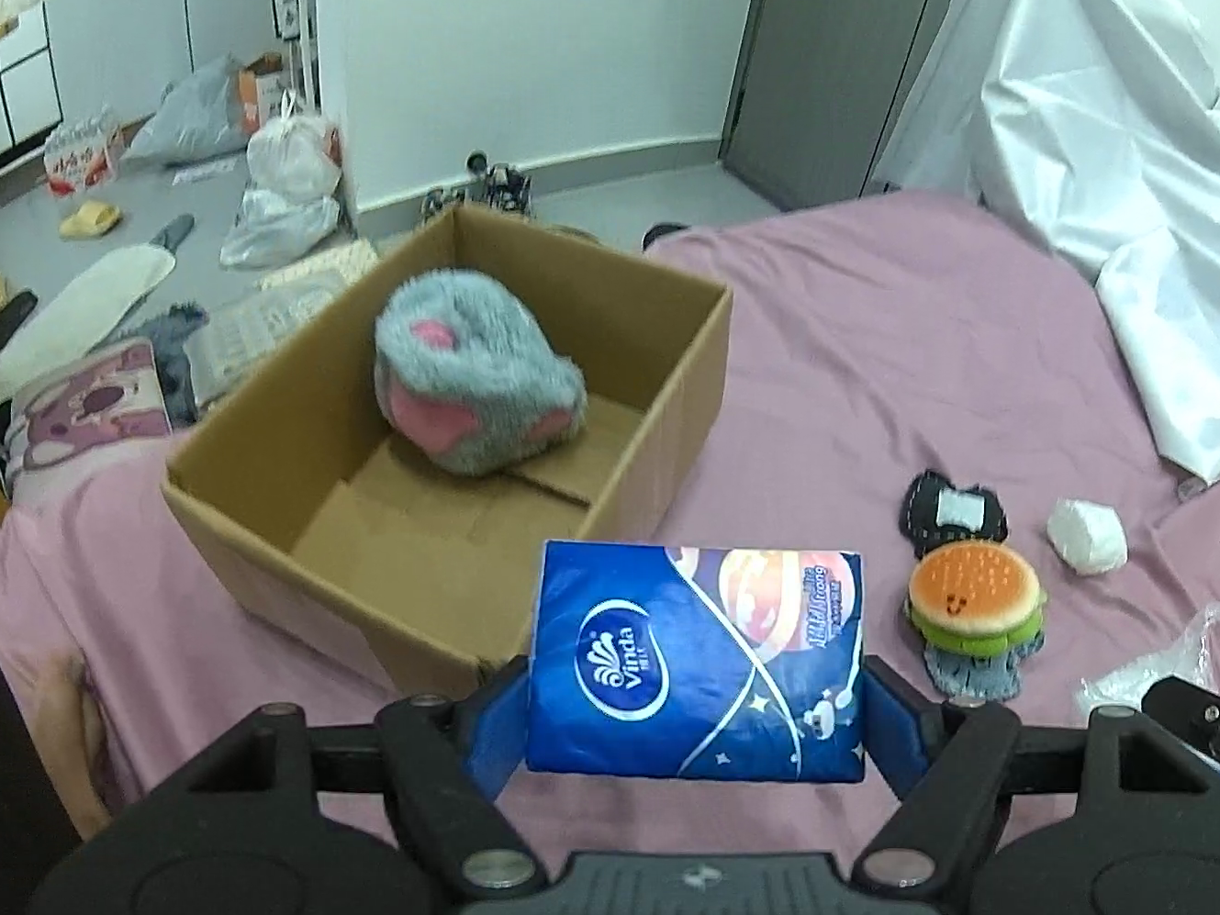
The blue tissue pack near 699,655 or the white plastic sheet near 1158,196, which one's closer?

blue tissue pack

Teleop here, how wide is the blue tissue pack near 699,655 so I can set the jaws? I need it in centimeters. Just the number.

4.4

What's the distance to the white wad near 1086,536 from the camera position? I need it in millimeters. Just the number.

313

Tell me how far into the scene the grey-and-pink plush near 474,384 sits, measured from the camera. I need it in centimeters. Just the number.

26.0

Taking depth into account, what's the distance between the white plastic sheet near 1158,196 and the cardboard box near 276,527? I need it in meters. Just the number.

0.838

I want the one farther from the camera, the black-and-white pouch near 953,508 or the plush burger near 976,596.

black-and-white pouch

